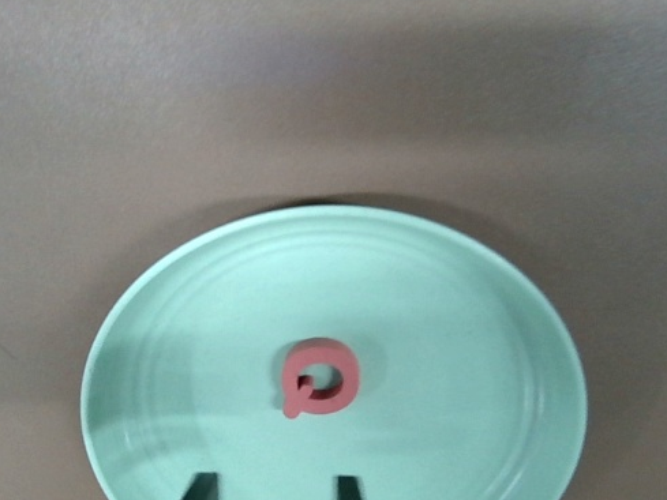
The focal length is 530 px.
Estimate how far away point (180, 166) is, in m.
0.190
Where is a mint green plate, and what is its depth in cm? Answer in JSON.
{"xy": [463, 427], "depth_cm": 23.4}
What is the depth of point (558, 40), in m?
0.169
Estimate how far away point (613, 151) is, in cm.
18.4
